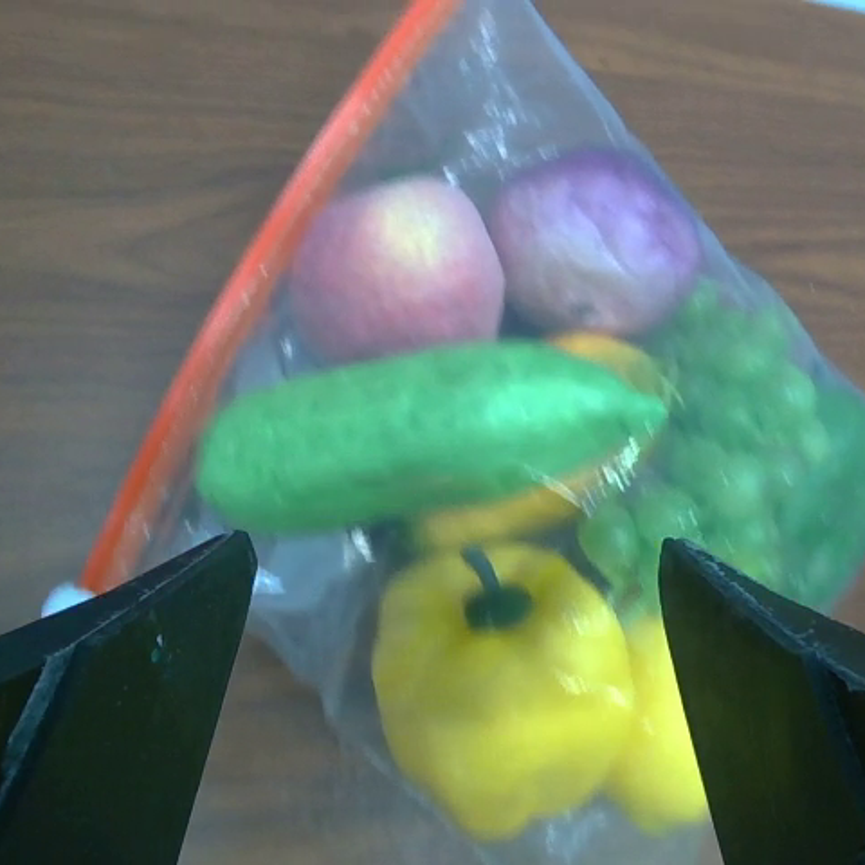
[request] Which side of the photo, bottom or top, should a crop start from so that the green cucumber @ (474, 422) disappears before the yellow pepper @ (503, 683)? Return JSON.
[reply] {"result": "top"}
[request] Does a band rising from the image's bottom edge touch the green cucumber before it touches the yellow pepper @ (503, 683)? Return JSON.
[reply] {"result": "no"}
